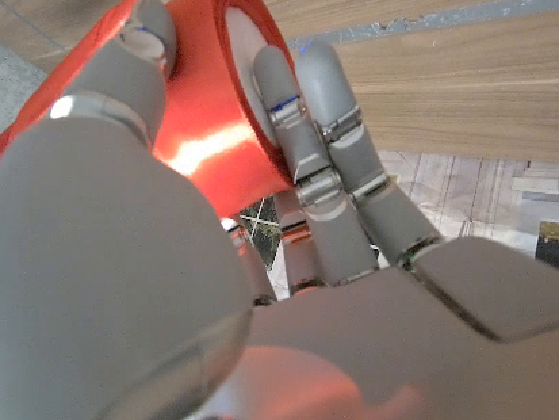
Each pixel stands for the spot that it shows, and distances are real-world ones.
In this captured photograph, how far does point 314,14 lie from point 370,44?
7.3cm

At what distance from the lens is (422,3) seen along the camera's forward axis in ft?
1.020

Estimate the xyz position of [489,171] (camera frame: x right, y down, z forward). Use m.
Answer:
(0.319, -0.053, 0.503)

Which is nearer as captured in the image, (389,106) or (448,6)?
(448,6)

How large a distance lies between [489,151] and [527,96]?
0.123 m

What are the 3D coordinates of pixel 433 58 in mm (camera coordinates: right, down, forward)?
(172, -156, 367)

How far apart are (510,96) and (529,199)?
160 mm

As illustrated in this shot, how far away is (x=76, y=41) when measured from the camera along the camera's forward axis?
56.4cm

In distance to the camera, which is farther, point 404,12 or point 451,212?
point 451,212

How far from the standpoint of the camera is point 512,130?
435 mm

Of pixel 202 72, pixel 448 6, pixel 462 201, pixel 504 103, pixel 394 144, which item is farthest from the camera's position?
pixel 394 144

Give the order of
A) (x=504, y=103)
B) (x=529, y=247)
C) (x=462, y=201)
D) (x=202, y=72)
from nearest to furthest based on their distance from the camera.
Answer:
(x=202, y=72)
(x=504, y=103)
(x=529, y=247)
(x=462, y=201)

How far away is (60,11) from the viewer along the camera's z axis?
1.619 feet

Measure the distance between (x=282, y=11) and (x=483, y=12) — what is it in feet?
0.656

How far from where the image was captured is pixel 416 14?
0.323 metres

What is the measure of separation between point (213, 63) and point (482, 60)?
0.355m

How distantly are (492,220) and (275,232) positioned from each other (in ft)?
1.174

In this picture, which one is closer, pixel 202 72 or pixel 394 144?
pixel 202 72

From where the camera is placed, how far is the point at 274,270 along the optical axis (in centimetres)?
60.5

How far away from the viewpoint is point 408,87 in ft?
1.375

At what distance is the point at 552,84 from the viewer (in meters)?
0.353

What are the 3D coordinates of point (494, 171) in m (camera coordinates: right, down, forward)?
(0.325, -0.053, 0.500)

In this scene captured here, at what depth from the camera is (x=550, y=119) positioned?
0.398 meters
